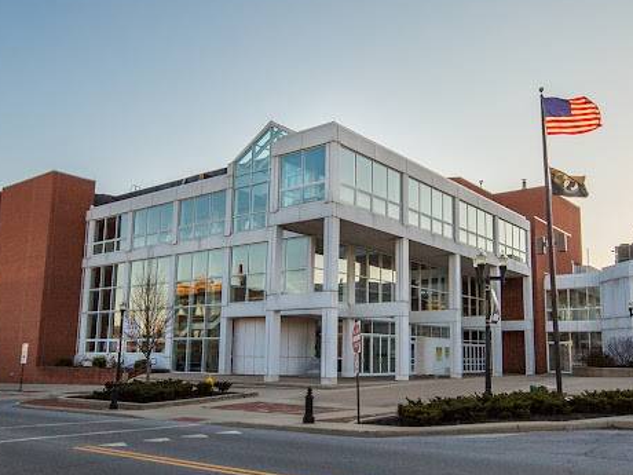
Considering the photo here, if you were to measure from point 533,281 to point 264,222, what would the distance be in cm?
2236

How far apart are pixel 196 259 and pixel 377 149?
14.9 meters

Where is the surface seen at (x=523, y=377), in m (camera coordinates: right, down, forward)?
(12.55, 8.51, 38.41)

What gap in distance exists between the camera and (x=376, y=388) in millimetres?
27741

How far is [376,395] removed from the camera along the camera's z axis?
24.8 m

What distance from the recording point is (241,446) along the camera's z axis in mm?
12596

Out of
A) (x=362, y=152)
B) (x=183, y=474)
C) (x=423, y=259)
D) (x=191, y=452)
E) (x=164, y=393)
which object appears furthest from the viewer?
(x=423, y=259)

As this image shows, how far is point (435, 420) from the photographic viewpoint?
1517cm

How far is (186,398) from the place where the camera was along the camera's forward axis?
24120 mm

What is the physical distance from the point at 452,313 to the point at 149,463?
28001 millimetres

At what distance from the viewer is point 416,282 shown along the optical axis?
41.4 meters

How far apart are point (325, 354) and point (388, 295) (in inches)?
384

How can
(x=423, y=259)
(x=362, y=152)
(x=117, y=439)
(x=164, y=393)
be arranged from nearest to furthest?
(x=117, y=439) → (x=164, y=393) → (x=362, y=152) → (x=423, y=259)

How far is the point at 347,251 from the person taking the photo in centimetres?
3714

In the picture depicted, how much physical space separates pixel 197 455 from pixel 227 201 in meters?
29.9

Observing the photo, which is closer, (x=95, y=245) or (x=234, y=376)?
(x=234, y=376)

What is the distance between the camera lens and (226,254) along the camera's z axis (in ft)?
131

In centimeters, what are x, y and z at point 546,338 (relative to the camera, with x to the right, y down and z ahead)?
(1708, 744, 4684)

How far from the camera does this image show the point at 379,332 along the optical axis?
1412 inches

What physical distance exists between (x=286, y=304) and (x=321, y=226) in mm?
4447

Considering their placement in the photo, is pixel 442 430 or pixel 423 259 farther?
pixel 423 259

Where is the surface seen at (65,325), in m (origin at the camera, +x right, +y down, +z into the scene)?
(-17.46, 6.17, 47.12)

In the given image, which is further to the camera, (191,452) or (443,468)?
(191,452)
